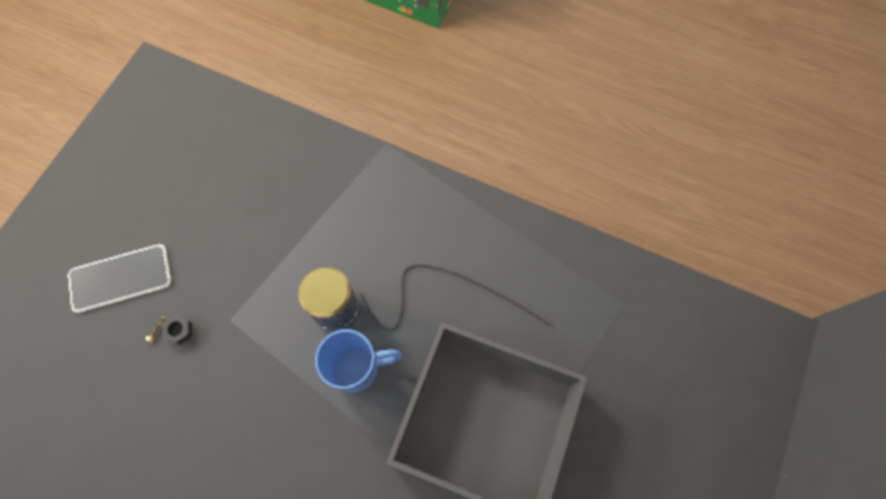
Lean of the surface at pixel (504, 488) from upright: 90 degrees
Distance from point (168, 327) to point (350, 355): 28.7 cm
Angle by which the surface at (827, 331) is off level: 90 degrees
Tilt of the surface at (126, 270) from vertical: 90 degrees
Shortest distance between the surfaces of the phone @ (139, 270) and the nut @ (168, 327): 5.8 cm
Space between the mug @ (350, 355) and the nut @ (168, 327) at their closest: 22.5 cm
